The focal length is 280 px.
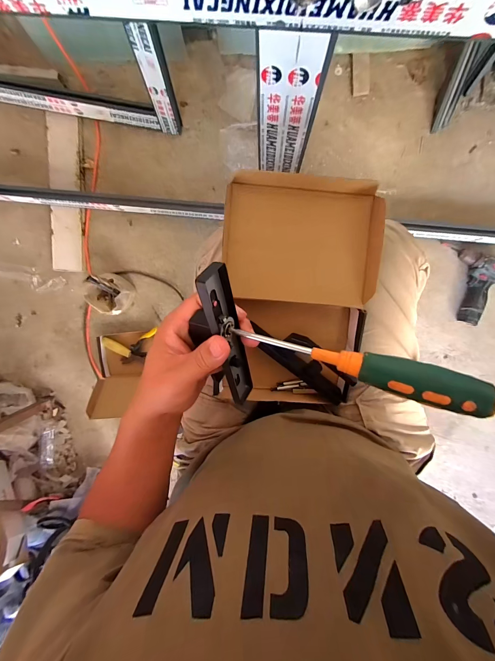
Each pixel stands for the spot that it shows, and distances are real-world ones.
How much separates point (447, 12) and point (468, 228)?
791mm

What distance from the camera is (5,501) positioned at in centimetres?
86.9

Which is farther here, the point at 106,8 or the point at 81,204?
the point at 81,204

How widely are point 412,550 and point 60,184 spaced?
117.9cm

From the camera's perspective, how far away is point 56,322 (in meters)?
0.95

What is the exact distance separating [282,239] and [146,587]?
379 mm

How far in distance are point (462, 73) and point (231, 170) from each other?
65.2 centimetres

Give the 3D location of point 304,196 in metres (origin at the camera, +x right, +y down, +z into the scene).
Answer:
(0.073, -0.171, 0.356)

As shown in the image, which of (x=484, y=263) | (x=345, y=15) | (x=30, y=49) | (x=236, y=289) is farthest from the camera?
(x=30, y=49)

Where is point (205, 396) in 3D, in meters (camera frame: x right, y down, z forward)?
(-0.068, 0.106, 0.448)

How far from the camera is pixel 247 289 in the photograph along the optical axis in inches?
14.72

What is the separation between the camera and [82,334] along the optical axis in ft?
3.13

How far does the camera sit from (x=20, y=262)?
92.1 cm

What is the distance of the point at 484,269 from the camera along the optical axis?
2.660 feet

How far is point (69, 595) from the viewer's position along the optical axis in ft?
0.89

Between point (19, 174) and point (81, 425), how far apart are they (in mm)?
868

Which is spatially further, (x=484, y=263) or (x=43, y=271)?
(x=43, y=271)

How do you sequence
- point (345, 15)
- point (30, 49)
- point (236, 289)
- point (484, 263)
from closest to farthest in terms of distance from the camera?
point (345, 15) → point (236, 289) → point (484, 263) → point (30, 49)

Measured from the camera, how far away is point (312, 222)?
363mm

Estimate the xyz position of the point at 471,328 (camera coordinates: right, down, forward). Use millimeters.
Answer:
(701, -7, 869)

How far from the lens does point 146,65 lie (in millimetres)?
655

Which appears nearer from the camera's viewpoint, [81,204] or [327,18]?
[327,18]

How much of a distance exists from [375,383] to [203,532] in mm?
209
